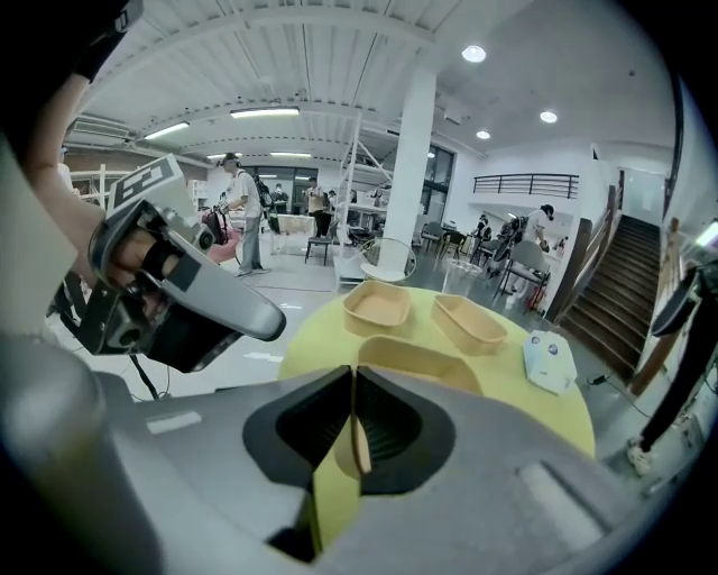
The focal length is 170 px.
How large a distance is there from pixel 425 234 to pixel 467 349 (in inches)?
151.94

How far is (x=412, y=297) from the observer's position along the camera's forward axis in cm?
46.8

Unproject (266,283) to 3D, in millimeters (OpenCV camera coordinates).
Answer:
(-1100, 0, 1971)

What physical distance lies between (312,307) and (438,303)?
1471 millimetres

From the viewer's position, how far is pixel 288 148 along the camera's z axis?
402.8 cm

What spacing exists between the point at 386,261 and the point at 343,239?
533 mm

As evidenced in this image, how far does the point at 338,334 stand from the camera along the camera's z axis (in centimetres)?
29.3

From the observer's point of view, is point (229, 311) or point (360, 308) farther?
point (360, 308)

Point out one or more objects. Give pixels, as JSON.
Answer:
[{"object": "container", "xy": [417, 361]}, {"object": "white packet", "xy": [549, 361]}]

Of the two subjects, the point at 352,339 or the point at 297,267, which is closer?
the point at 352,339

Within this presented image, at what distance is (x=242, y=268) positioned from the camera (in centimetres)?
217.0

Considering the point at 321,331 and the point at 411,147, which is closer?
the point at 321,331

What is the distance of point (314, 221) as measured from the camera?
306.8 centimetres

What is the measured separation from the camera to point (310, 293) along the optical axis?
1.914 metres

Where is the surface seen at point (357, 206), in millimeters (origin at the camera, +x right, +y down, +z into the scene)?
(25, -827, 1717)

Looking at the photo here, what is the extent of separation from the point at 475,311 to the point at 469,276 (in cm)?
8.7

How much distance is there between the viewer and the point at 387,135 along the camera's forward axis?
4.843 ft

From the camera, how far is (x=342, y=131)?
10.386ft
